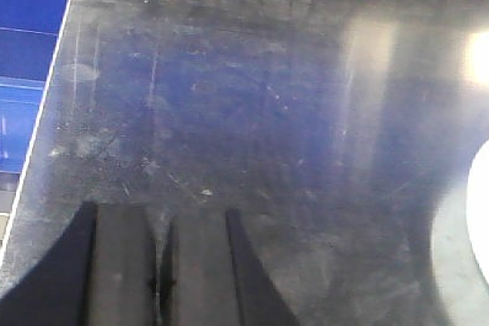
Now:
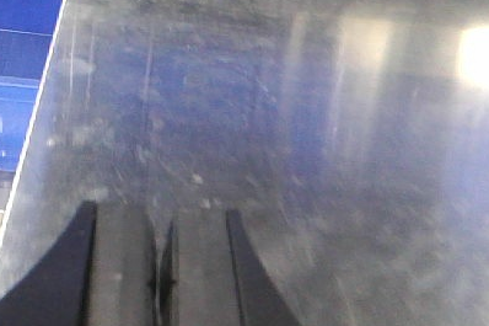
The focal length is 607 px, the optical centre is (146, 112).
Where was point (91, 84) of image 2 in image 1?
[96, 91]
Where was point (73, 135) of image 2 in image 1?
[77, 146]
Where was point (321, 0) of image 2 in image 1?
[333, 3]
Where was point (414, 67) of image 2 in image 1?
[426, 71]
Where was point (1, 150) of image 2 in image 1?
[4, 152]
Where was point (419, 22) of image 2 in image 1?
[435, 26]
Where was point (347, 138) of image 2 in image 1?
[361, 149]
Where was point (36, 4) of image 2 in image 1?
[39, 2]
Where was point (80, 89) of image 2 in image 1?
[84, 96]
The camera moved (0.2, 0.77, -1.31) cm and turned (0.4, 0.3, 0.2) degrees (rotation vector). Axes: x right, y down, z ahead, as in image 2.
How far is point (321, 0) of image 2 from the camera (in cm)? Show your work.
Same point in image 1: (333, 3)
Lens distortion: small
With the camera's turn undone = (333, 3) rotated by (-0.4, -0.3, -0.2) degrees = (329, 7)
Disparity in x = 329 - 321 = 8 px, too small to triangulate
Depth: about 47.7 cm
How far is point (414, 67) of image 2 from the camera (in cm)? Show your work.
Same point in image 1: (426, 71)
Lens distortion: small
With the camera's turn undone = (426, 71) rotated by (-0.4, -0.3, -0.2) degrees = (422, 74)
Disparity in x = 422 - 414 = 8 px, too small to triangulate
Depth: about 42.7 cm
